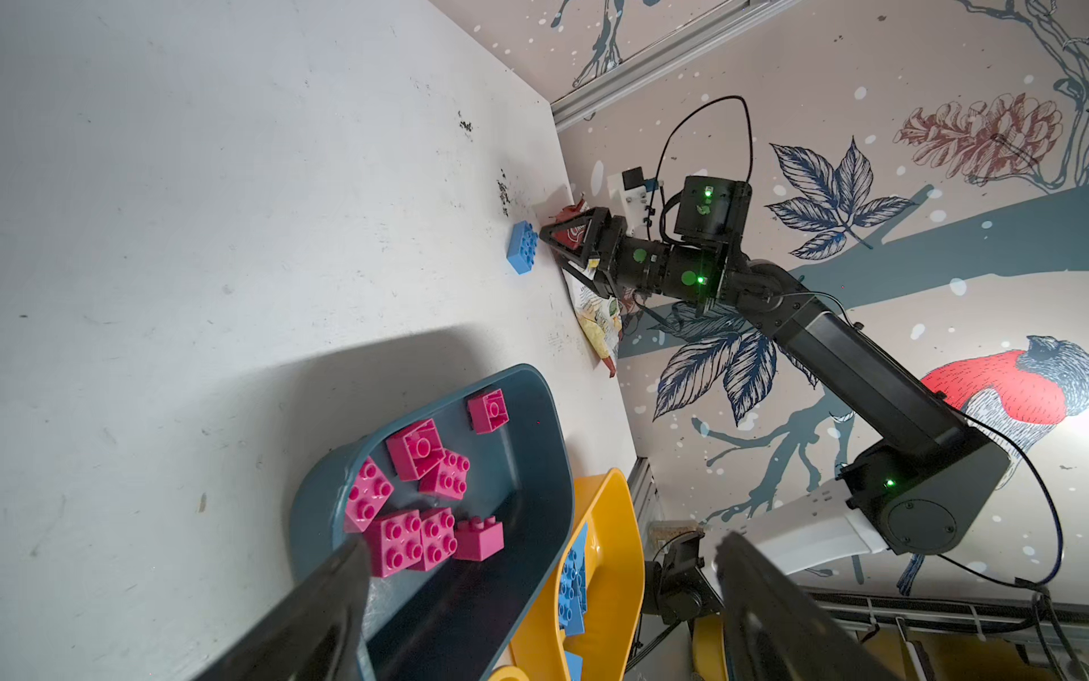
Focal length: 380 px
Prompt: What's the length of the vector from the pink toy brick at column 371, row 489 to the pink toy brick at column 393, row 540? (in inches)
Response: 1.4 in

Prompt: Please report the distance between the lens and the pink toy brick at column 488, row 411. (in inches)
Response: 14.3 in

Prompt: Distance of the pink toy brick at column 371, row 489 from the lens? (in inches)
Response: 9.7 in

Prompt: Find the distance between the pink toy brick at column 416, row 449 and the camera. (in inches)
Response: 11.0 in

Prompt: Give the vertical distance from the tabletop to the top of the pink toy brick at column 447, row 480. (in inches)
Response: 1.1 in

